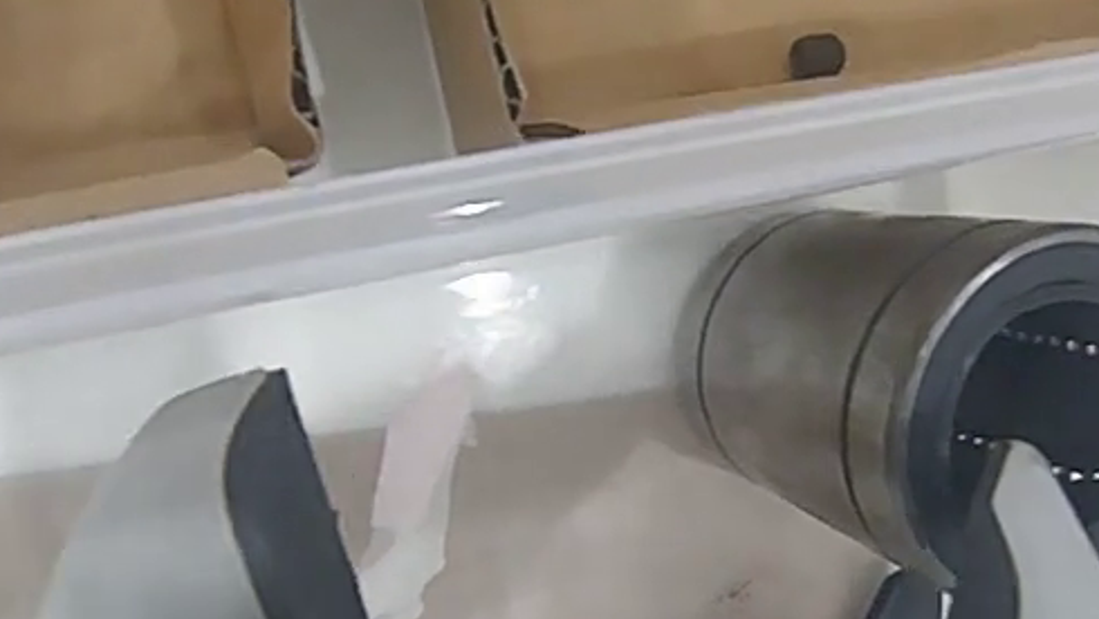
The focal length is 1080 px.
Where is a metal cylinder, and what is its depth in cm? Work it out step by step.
Location: (860, 359)
Endpoints: (934, 577), (949, 216)
Size in the image = √((949 - 934)² + (577 - 216)²) = 361 px
True size ≈ 4.7 cm
Distance = focal length × true size / size in the image = 1080 × 4.7 / 361 = 14.1 cm
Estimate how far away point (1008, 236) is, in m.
0.133
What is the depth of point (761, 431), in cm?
16.6
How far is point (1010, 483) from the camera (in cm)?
11.5
